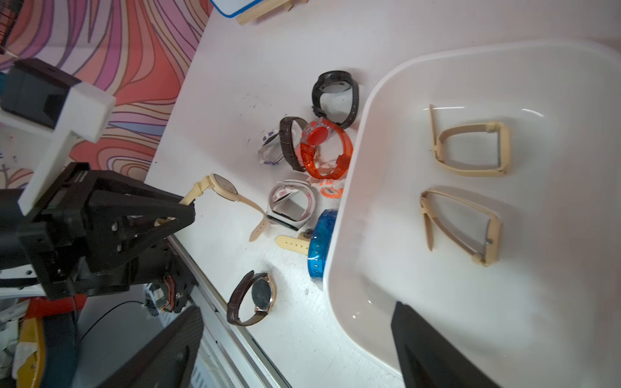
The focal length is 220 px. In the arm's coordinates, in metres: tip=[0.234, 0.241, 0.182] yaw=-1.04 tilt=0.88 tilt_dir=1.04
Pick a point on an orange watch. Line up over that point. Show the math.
Orange watch: pixel (315, 132)
Spot straight below the gripper: (381, 283)
Gap right in the image ≈ -0.059 m
Gap up in the image ≈ 0.169 m
Image right, in the arm's axes = (cos(yaw), sin(yaw)) = (cos(-1.04), sin(-1.04)) = (0.506, -0.862)
Image up, in the arm's axes = (-sin(yaw), cos(yaw)) = (0.862, 0.506)
Move = gap right × image right + gap up × image up = -0.059 × (0.506, -0.862) + 0.169 × (0.862, 0.506) = (0.116, 0.136) m
Target = tip + move = (0.234, 0.241) + (0.116, 0.136) = (0.350, 0.377) m
Length of the move = √(0.116² + 0.136²) = 0.179 m
Lined up before the move (within 0.02 m)? 0.179 ≥ 0.02, so no
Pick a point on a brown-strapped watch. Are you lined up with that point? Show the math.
Brown-strapped watch: pixel (262, 283)
Spot straight below the gripper: (381, 283)
Gap right in the image ≈ -0.161 m
Gap up in the image ≈ -0.008 m
Image right, in the arm's axes = (cos(yaw), sin(yaw)) = (cos(-1.04), sin(-1.04)) = (0.506, -0.862)
Image up, in the arm's axes = (-sin(yaw), cos(yaw)) = (0.862, 0.506)
Move = gap right × image right + gap up × image up = -0.161 × (0.506, -0.862) + (-0.008) × (0.862, 0.506) = (-0.088, 0.135) m
Target = tip + move = (0.234, 0.241) + (-0.088, 0.135) = (0.146, 0.376) m
Length of the move = √((-0.088)² + 0.135²) = 0.161 m
Lined up (within 0.02 m)? 0.161 ≥ 0.02, so no
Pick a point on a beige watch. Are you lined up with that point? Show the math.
Beige watch: pixel (486, 259)
Spot straight below the gripper: (381, 283)
Gap right in the image ≈ 0.090 m
Gap up in the image ≈ 0.024 m
Image right, in the arm's axes = (cos(yaw), sin(yaw)) = (cos(-1.04), sin(-1.04)) = (0.506, -0.862)
Image up, in the arm's axes = (-sin(yaw), cos(yaw)) = (0.862, 0.506)
Move = gap right × image right + gap up × image up = 0.090 × (0.506, -0.862) + 0.024 × (0.862, 0.506) = (0.066, -0.065) m
Target = tip + move = (0.234, 0.241) + (0.066, -0.065) = (0.300, 0.176) m
Length of the move = √(0.066² + (-0.065)²) = 0.093 m
Lined up (within 0.02 m)? 0.093 ≥ 0.02, so no
